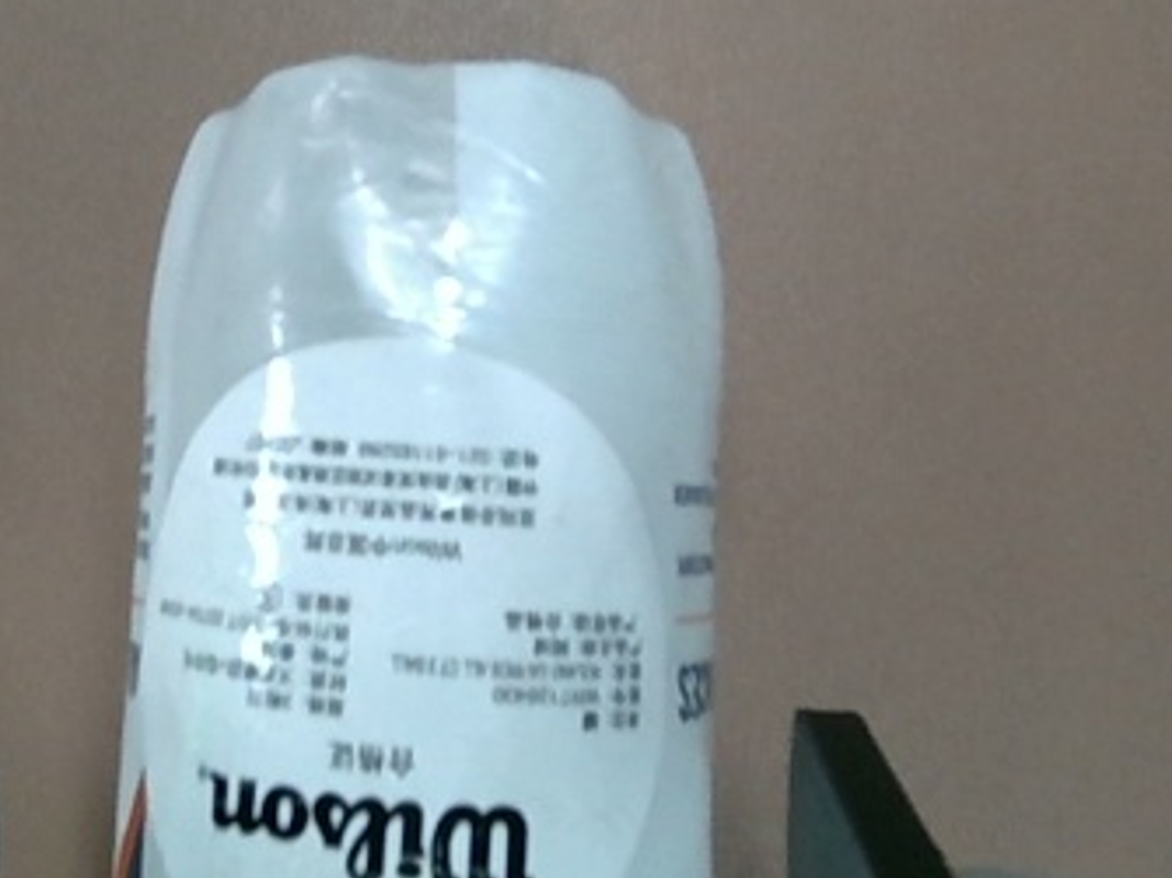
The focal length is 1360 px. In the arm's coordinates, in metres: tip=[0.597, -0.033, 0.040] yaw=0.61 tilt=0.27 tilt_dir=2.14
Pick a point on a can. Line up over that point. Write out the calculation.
Can: at (428, 578)
Spot straight below the gripper: (391, 789)
Gap right in the picture ~ 0.006 m
Gap up in the picture ~ 0.025 m
Picture right, in the arm's axes = (cos(yaw), sin(yaw)) = (cos(0.61), sin(0.61)) = (0.820, 0.573)
Picture up, in the arm's axes = (-sin(yaw), cos(yaw)) = (-0.573, 0.820)
Move = gap right * picture right + gap up * picture up = 0.006 * (0.820, 0.573) + 0.025 * (-0.573, 0.820) = (-0.009, 0.024) m
Target = tip + move = (0.597, -0.033) + (-0.009, 0.024) = (0.588, -0.009) m
Distance to move = sqrt((-0.009)**2 + 0.024**2) = 0.026 m
Lined up before moving (within 0.02 m)? 0.026 >= 0.02, so no
